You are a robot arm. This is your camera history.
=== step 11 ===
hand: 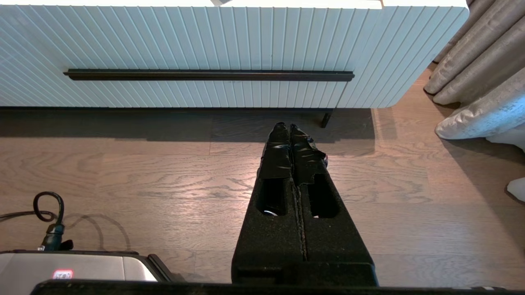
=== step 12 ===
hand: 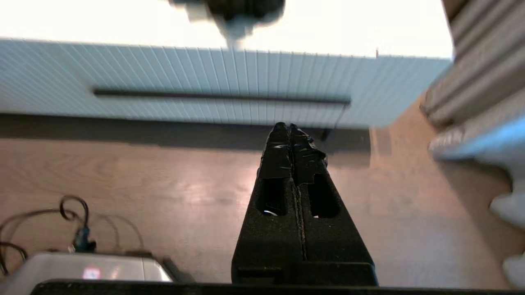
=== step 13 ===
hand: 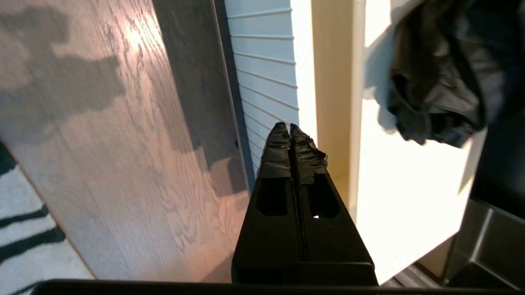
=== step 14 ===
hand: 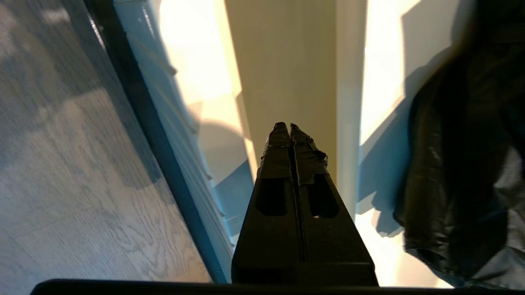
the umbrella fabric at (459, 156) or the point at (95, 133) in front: The umbrella fabric at (459, 156).
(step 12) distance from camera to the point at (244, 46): 0.469 meters.
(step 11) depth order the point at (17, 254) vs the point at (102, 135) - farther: The point at (102, 135).
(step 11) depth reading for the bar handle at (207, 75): 0.546 meters.
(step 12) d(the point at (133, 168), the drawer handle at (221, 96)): 0.424 meters.
